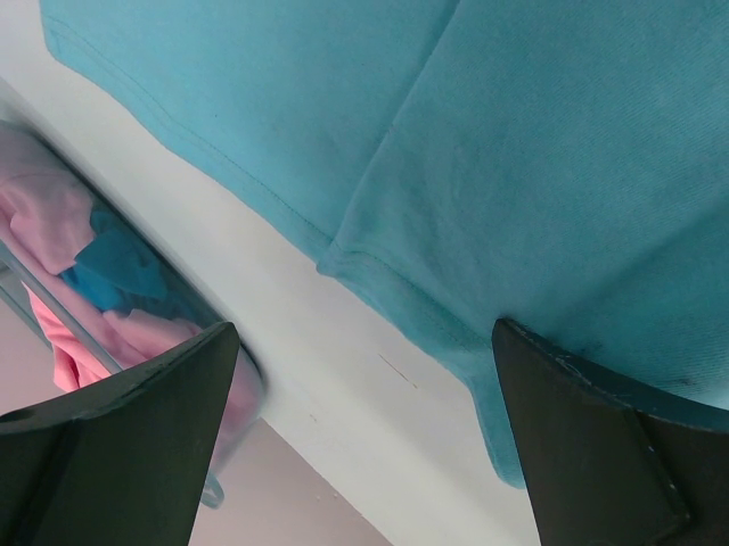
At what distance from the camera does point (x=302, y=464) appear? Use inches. Approx. 16.6in.
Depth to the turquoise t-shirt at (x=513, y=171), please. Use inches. Approx. 4.6in.
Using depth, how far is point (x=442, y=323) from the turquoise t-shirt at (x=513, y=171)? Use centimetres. Approx. 7.1cm.
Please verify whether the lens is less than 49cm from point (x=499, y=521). Yep.
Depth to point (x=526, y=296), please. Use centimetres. Approx. 13.7cm.
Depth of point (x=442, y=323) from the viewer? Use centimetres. Approx. 17.1cm.
